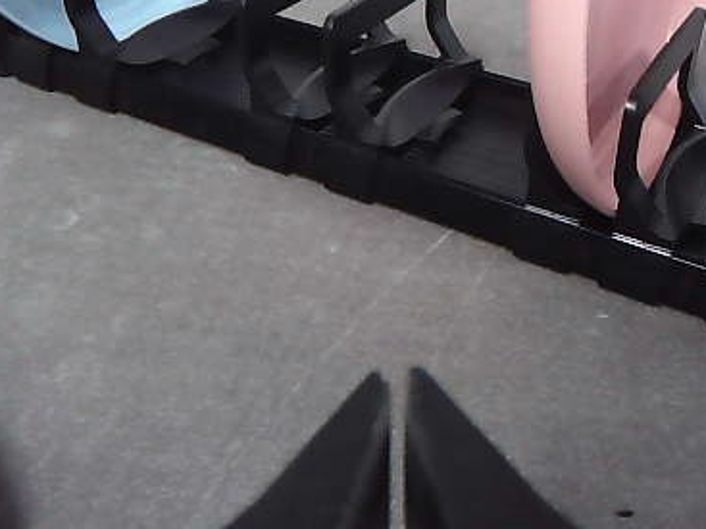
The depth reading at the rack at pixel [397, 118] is 39.6 centimetres.
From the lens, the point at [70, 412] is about 28.3 centimetres away.
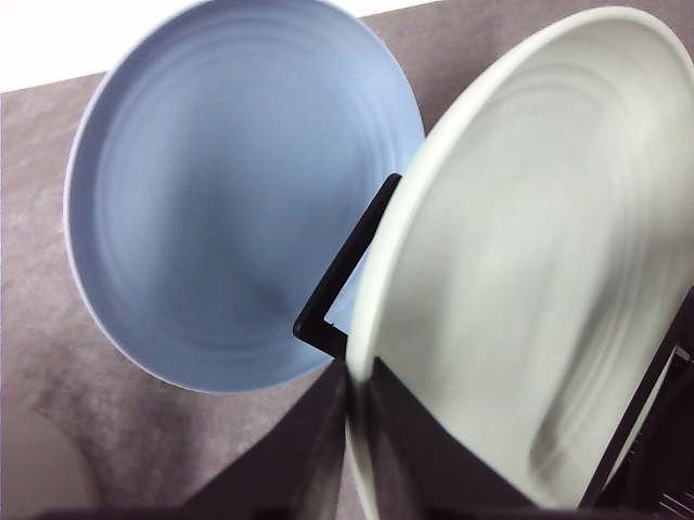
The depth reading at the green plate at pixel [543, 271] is 17.6 centimetres.
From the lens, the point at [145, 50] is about 19.5 centimetres away.
